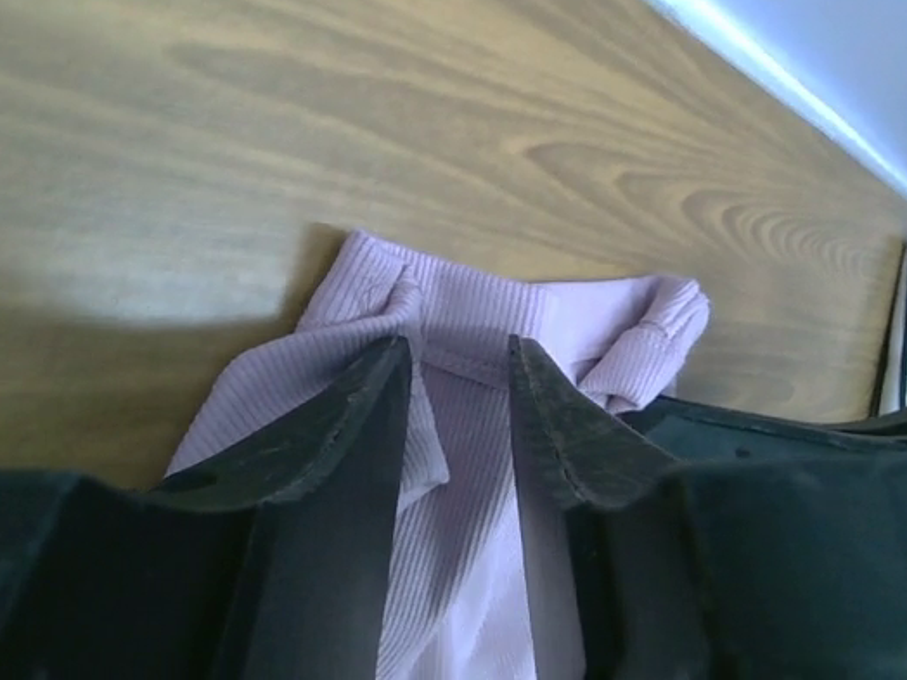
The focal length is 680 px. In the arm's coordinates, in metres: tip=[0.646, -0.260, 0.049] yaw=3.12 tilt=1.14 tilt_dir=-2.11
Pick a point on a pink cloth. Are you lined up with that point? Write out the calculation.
Pink cloth: at (620, 334)
Going straight down, the gripper lands at: (457, 348)
Error right in the picture ≈ 0.078 m
Error up in the picture ≈ -0.002 m
Picture right, in the arm's axes = (cos(yaw), sin(yaw)) = (cos(3.12), sin(3.12)) = (-1.000, 0.022)
Picture up, in the arm's axes = (-sin(yaw), cos(yaw)) = (-0.022, -1.000)
Move = error right × picture right + error up × picture up = 0.078 × (-1.000, 0.022) + (-0.002) × (-0.022, -1.000) = (-0.078, 0.004) m
Target = tip + move = (0.646, -0.260) + (-0.078, 0.004) = (0.568, -0.256) m
Distance to move = √((-0.078)² + 0.004²) = 0.078 m
Lined up (within 0.02 m)? 0.078 ≥ 0.02, so no
